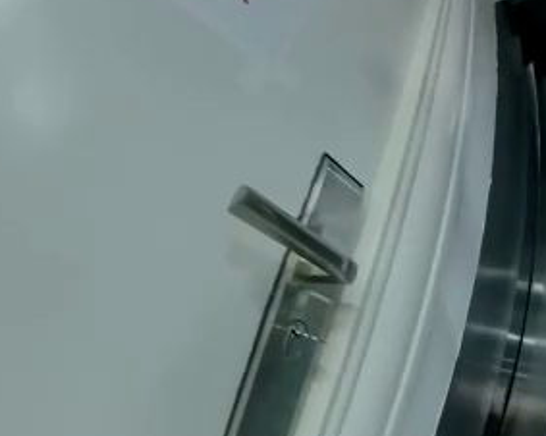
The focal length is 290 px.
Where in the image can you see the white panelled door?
(22,261)

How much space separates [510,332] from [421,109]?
415mm

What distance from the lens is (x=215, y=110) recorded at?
283 millimetres

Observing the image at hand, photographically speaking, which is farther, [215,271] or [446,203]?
[446,203]

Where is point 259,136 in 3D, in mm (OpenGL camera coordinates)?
(-14, 82, -303)

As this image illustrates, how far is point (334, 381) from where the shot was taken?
0.26 m

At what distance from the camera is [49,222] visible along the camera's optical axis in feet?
0.65

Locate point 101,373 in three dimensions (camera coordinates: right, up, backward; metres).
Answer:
(-0.136, -0.109, -0.188)

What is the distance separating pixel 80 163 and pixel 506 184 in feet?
2.36

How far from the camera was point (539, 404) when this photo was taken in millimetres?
316

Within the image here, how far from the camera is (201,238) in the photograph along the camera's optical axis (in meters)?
0.25

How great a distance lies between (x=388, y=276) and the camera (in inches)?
12.49

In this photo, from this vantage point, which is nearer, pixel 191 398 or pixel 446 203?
pixel 191 398

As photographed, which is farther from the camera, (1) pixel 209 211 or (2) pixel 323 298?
(2) pixel 323 298

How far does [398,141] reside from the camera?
0.40m

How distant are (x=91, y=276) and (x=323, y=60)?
35.2 cm

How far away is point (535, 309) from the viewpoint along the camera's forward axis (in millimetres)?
421

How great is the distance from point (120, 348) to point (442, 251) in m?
0.39
